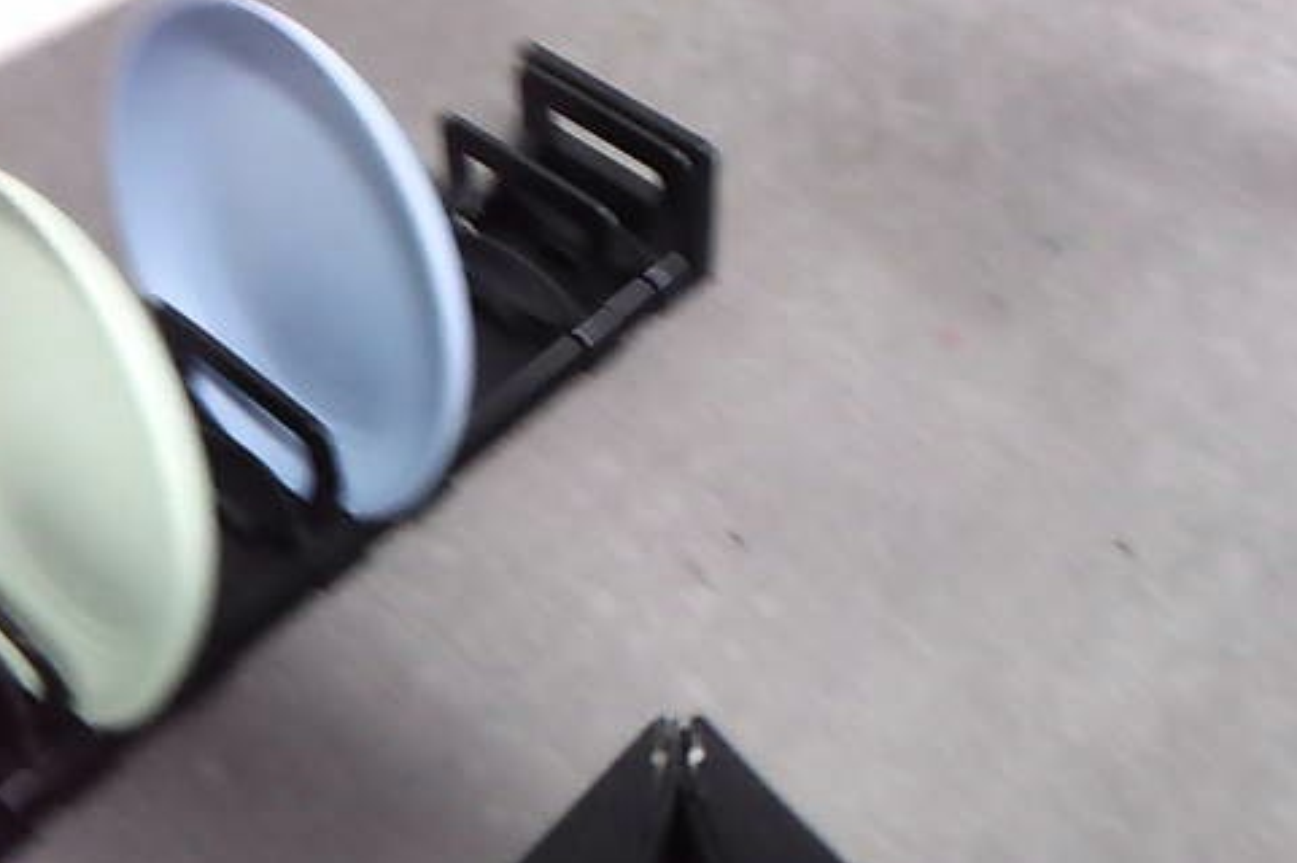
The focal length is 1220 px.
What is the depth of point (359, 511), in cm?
50.0
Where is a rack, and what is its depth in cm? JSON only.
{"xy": [583, 214], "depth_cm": 54.2}
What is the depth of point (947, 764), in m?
0.463
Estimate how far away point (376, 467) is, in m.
0.497
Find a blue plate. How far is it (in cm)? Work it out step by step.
Location: (276, 206)
Opposite edges: (124, 48), (467, 414)
Apparent size = √((467 - 124)² + (414 - 48)²) = 502 px
Real size ≈ 19.0 cm
Depth = focal length × real size / apparent size = 1220 × 19.0 / 502 = 46.2 cm
